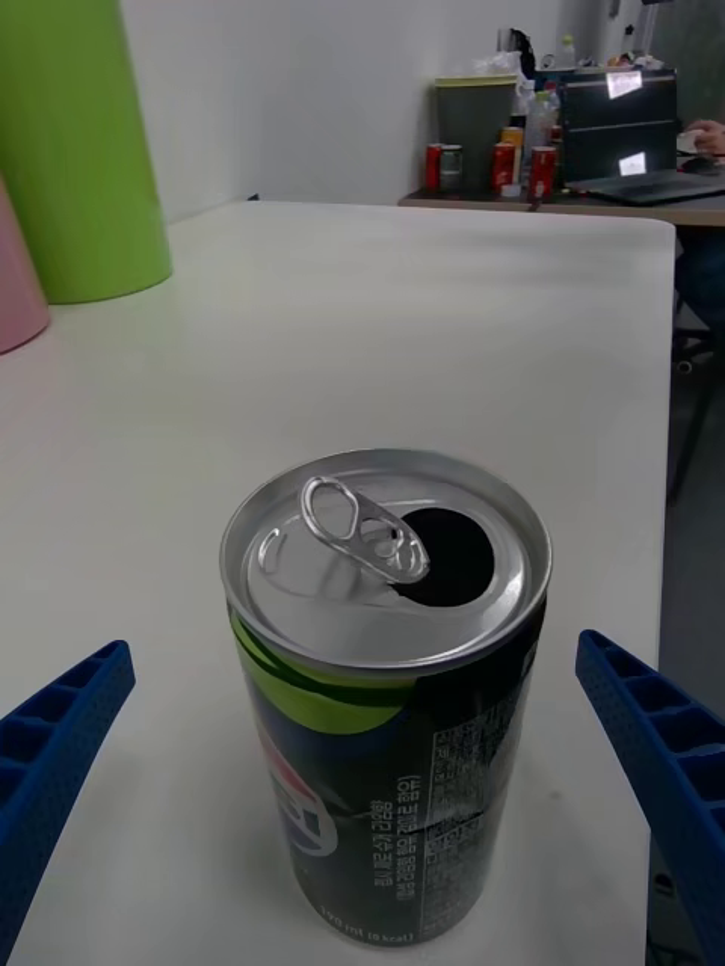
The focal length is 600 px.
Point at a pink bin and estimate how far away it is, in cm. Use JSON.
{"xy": [23, 310], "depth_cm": 44.2}
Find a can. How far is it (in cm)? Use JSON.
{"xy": [385, 649], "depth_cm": 8.1}
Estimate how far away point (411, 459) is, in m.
0.119
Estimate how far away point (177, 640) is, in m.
0.211
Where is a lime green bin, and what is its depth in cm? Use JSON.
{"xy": [74, 153], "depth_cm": 45.8}
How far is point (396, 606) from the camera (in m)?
0.089
